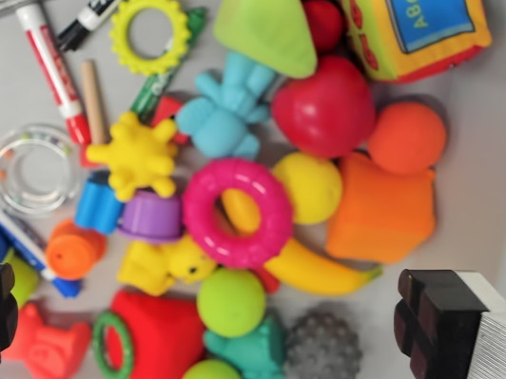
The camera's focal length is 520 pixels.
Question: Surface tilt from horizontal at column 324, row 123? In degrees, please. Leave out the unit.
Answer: 14

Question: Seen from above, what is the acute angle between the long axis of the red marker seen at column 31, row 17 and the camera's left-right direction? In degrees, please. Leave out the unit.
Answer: 73

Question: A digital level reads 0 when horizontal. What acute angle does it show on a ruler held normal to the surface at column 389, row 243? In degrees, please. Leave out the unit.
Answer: 54

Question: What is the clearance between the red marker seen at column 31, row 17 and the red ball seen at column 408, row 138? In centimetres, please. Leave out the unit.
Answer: 22.1

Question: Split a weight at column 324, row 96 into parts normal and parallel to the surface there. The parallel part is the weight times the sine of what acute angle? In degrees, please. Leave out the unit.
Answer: 18

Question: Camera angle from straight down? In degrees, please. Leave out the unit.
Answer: 20

